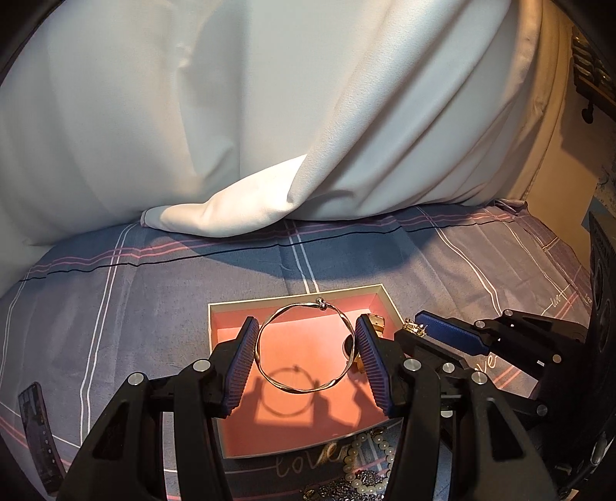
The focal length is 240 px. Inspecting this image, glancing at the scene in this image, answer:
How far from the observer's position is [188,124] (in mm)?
262

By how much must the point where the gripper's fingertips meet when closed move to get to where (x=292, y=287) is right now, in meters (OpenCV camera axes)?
(-0.020, 0.001, 0.184)

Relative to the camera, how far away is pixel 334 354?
254 mm

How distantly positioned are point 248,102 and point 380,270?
0.966ft

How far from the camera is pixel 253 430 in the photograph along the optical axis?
180mm

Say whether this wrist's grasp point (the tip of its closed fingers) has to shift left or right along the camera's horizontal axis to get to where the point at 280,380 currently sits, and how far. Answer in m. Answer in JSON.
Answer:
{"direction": "left", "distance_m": 0.028}

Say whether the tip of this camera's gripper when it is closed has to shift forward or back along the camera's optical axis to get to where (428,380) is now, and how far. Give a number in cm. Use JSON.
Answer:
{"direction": "back", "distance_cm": 6.4}

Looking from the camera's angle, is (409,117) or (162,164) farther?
(162,164)

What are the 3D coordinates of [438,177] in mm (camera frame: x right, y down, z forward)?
(216, -137, 335)

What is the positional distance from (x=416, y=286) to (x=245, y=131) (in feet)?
1.067

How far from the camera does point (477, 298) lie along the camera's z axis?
321 mm

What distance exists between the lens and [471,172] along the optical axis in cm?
39.8

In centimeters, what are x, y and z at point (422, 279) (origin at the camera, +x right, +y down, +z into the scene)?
(17.9, 3.1, 34.1)

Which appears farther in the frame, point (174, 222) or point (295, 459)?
point (174, 222)

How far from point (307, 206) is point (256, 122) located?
0.149 m

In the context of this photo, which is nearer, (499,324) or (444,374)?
(444,374)

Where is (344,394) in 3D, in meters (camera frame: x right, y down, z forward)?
(0.038, 0.141, 0.220)

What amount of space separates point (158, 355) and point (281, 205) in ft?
0.717

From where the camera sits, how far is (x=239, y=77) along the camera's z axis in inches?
7.95

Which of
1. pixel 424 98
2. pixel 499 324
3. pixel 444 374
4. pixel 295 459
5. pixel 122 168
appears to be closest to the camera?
pixel 444 374

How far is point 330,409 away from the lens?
0.679ft

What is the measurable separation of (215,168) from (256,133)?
114 millimetres

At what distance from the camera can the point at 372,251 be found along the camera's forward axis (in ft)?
1.230

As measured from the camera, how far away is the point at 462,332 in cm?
12.4

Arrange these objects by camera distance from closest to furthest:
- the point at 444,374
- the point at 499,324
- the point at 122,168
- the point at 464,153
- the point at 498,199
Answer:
the point at 444,374 → the point at 499,324 → the point at 122,168 → the point at 464,153 → the point at 498,199

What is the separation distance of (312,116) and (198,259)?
0.250m

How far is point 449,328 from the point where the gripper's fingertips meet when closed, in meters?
0.095
